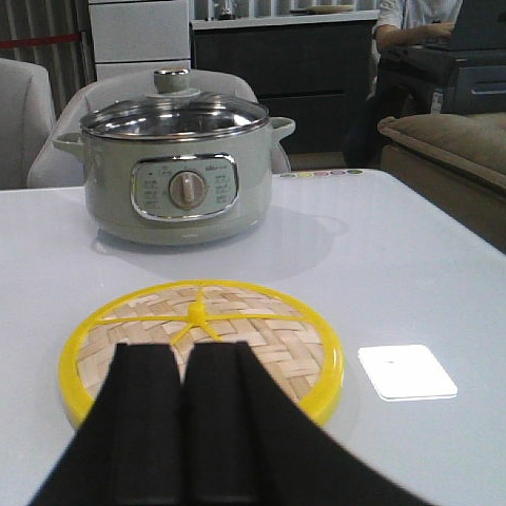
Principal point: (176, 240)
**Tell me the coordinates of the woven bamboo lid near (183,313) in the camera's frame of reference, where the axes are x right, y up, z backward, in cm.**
[0.5, -6.0, -42.6]

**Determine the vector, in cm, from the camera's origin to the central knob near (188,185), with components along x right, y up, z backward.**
[1.2, 6.1, -56.3]

